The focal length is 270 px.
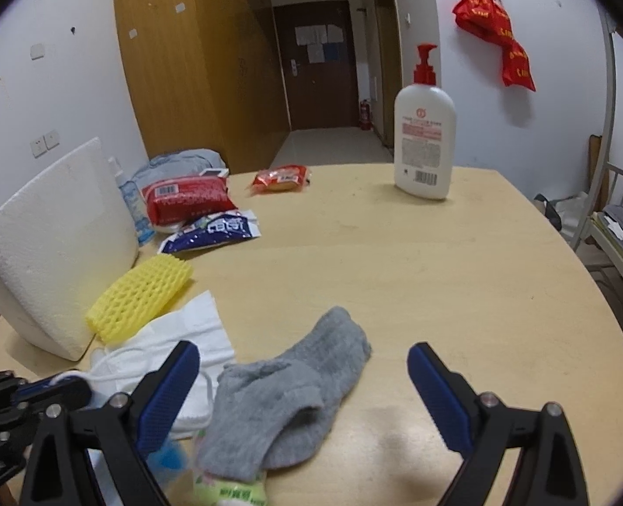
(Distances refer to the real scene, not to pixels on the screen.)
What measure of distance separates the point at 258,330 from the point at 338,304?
65mm

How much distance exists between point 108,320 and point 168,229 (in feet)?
0.55

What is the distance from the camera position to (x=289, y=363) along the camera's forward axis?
0.464ft

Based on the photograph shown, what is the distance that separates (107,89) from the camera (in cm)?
102.5

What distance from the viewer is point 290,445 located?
0.11 meters

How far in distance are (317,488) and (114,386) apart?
16.4 cm

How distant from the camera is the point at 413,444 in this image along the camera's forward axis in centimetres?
11.7

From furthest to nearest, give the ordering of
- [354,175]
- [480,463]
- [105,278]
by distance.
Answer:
[354,175] → [105,278] → [480,463]

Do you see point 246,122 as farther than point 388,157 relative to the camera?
No

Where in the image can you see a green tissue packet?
(237, 500)

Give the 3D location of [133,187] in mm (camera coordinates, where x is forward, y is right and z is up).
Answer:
(288, -231, 89)

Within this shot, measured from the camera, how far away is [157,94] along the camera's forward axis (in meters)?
1.26

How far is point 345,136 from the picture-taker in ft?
10.70

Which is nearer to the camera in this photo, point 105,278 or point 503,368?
point 503,368

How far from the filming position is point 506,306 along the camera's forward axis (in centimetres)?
18.2

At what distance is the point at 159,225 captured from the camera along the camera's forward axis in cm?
30.6

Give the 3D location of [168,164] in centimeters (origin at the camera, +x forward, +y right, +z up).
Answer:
(142.5, -87.2, 56.3)

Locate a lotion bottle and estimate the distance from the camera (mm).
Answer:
(423, 140), 279 mm

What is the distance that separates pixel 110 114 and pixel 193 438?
178.0cm
